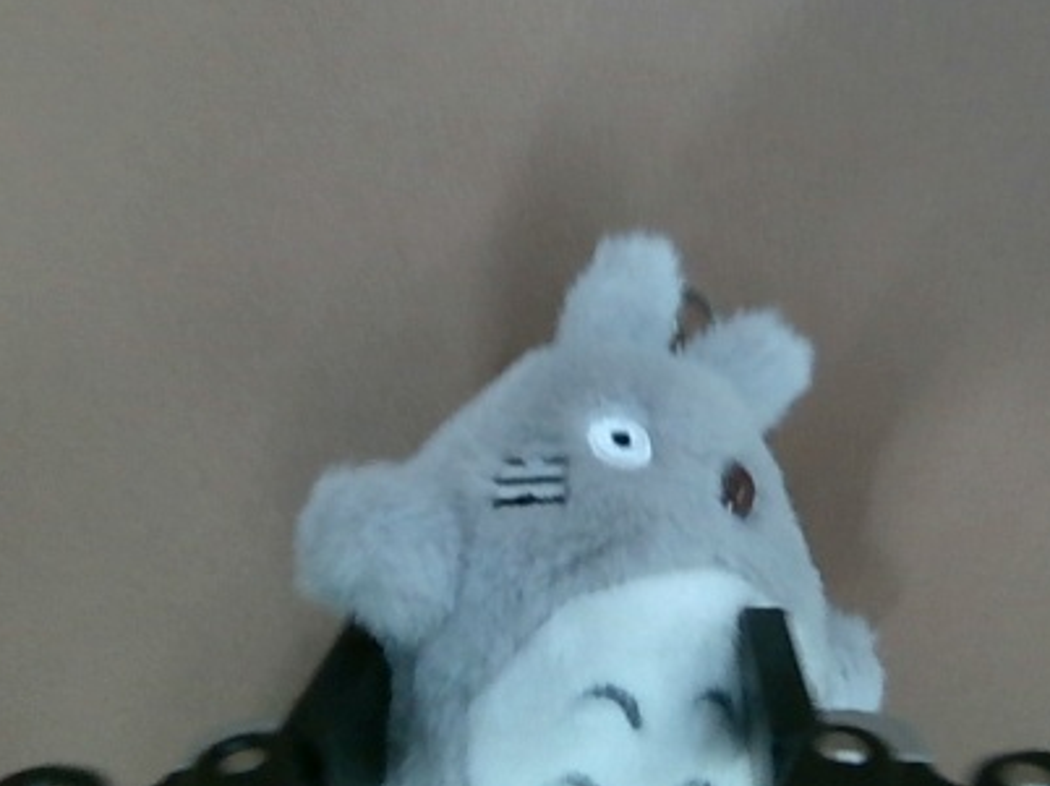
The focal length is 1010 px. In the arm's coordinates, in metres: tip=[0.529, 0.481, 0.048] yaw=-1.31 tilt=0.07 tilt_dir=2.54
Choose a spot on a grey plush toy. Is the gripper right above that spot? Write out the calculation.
Grey plush toy: pixel (588, 664)
Spot straight below the gripper: (566, 653)
Offset right in the picture: about 0.006 m
Offset up in the picture: about 0.016 m
Picture right, in the arm's axes = (cos(yaw), sin(yaw)) = (cos(-1.31), sin(-1.31)) = (0.258, -0.966)
Picture up, in the arm's axes = (-sin(yaw), cos(yaw)) = (0.966, 0.258)
Move = offset right * picture right + offset up * picture up = 0.006 * (0.258, -0.966) + 0.016 * (0.966, 0.258) = (0.017, -0.002) m
Target = tip + move = (0.529, 0.481) + (0.017, -0.002) = (0.546, 0.479) m
Distance to move = sqrt(0.017^2 + (-0.002)^2) = 0.017 m
Lined up (within 0.02 m)? 0.017 < 0.02, so yes
